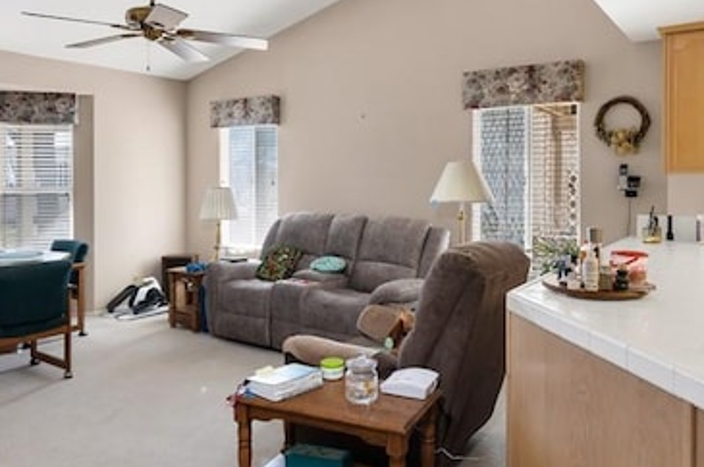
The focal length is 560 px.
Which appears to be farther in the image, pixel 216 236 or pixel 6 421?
pixel 216 236

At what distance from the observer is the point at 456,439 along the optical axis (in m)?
2.51

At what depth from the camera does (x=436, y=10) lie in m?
4.72

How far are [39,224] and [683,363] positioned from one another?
6.16m

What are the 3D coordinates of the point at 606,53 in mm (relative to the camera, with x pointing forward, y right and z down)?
(3948, 1835, -1301)

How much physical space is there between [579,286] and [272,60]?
4.68 m

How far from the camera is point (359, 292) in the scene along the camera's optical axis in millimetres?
4663

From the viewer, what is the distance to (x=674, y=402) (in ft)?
3.97

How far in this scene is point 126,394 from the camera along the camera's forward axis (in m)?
3.72

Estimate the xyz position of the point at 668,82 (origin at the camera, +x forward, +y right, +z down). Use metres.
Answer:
(3.20, 1.85, -0.89)

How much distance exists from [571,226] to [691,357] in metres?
3.23

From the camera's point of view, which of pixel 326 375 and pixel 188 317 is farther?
pixel 188 317

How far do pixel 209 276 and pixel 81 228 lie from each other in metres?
1.79

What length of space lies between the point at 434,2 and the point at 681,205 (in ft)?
8.54

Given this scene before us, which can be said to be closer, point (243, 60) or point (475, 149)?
point (475, 149)

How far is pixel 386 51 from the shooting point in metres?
5.04

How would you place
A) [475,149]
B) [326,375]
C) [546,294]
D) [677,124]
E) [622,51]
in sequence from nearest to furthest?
1. [546,294]
2. [326,375]
3. [677,124]
4. [622,51]
5. [475,149]

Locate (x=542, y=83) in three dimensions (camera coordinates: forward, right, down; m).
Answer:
(4.17, 1.45, -1.13)

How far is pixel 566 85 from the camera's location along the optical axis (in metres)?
4.06

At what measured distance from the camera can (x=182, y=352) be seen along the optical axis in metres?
4.64

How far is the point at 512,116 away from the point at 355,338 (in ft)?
7.13

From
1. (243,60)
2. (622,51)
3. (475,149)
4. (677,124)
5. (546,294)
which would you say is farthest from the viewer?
(243,60)

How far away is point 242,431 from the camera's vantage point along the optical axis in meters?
2.16
